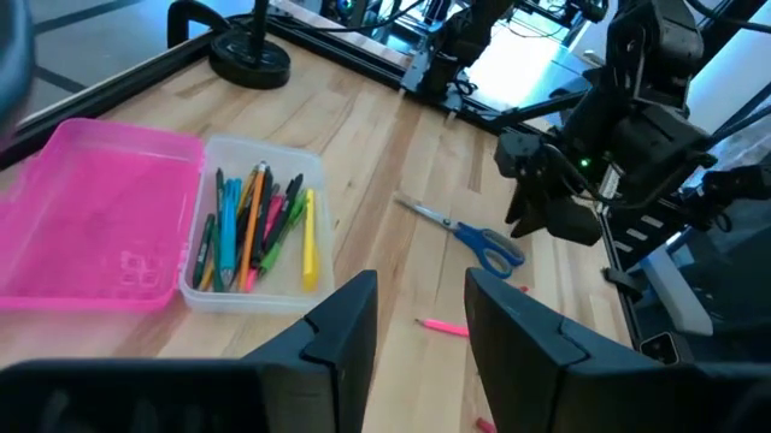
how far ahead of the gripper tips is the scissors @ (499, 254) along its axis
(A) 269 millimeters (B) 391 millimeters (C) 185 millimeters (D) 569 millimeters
(B)
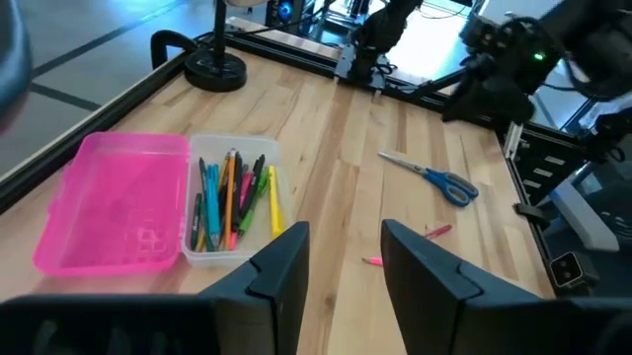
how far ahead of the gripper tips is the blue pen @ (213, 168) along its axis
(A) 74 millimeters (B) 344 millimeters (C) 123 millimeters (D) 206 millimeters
(B)
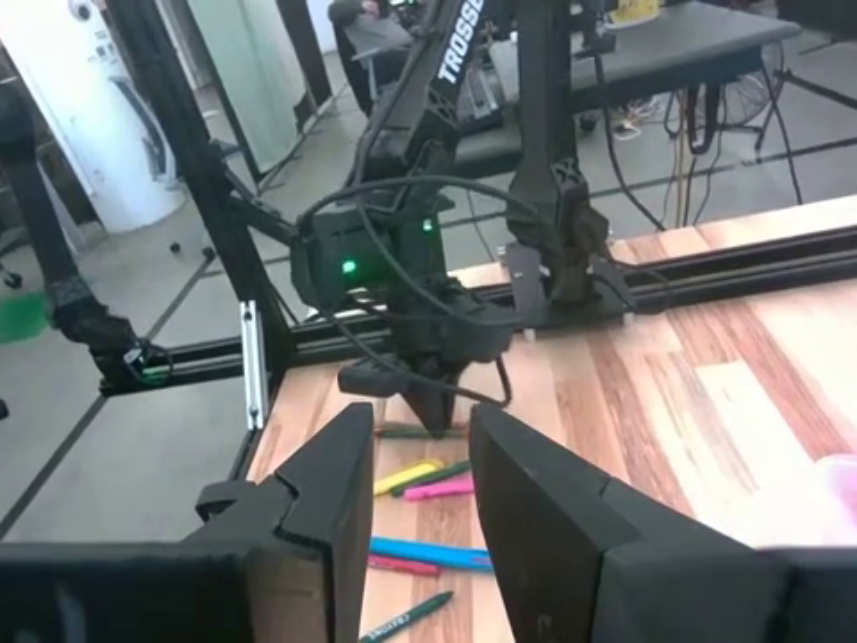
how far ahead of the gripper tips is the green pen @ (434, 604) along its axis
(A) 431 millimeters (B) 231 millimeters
(B)
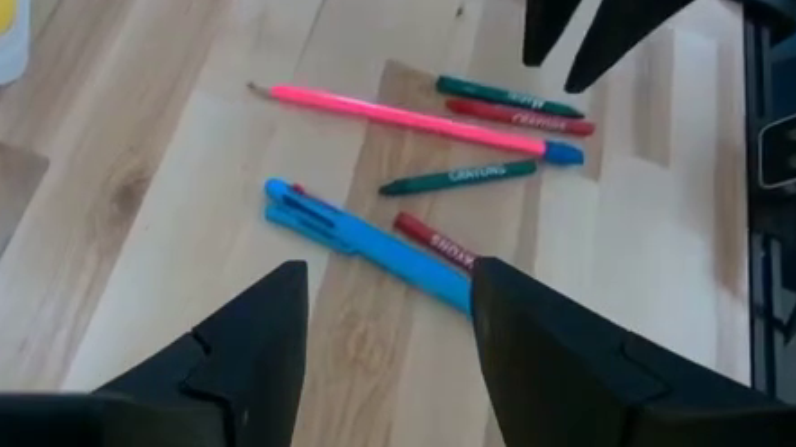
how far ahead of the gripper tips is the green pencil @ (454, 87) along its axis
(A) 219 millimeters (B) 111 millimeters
(A)
